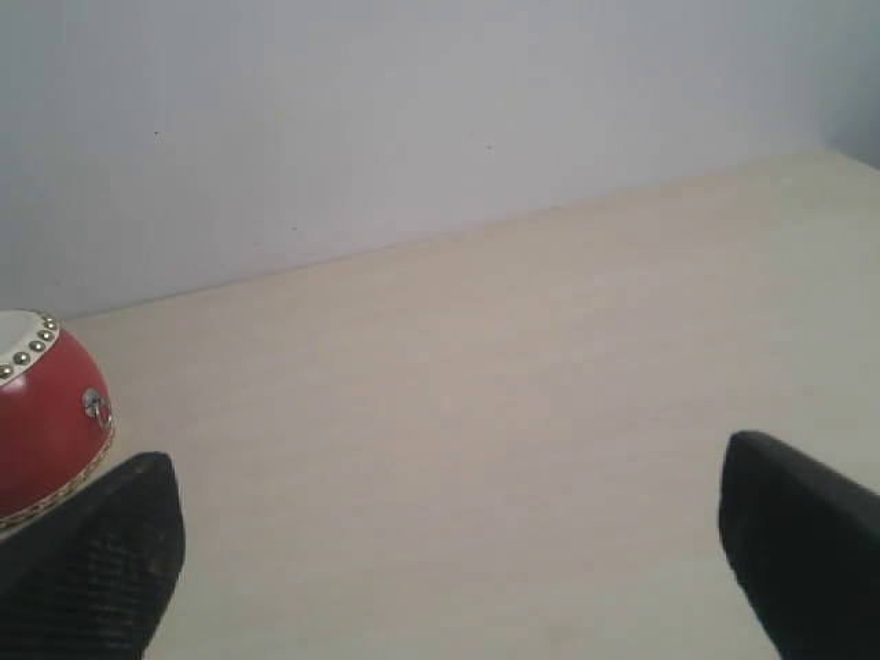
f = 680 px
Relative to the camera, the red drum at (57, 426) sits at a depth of 0.438 metres.
